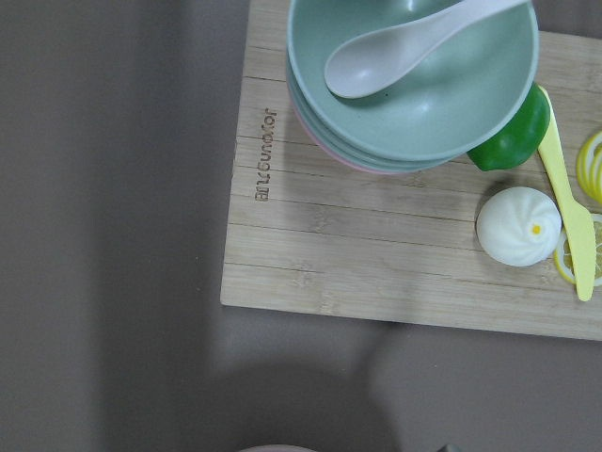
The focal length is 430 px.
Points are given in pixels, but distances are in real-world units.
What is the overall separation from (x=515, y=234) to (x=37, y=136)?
1.214 feet

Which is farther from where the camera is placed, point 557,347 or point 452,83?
point 557,347

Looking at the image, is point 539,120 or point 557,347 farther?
point 557,347

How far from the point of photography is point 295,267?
1.109ft

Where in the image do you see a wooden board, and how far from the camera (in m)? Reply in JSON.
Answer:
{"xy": [395, 255], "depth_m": 0.340}

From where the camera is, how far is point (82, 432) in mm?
354

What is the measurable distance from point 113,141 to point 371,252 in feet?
0.723

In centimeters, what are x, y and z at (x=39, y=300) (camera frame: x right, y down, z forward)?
(-21.0, 6.1, 34.7)

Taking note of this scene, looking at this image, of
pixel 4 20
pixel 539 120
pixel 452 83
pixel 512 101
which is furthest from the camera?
pixel 4 20

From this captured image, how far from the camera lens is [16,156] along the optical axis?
0.340 m

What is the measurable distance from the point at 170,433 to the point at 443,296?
0.248 m

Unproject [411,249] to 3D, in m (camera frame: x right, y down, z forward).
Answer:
(0.086, 0.019, 0.341)

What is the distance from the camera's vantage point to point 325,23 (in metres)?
0.259

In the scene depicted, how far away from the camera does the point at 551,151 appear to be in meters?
0.336

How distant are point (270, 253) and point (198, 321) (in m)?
0.083

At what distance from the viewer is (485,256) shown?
34.3 centimetres

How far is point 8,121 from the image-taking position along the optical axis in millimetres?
339

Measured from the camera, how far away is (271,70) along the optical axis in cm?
32.8
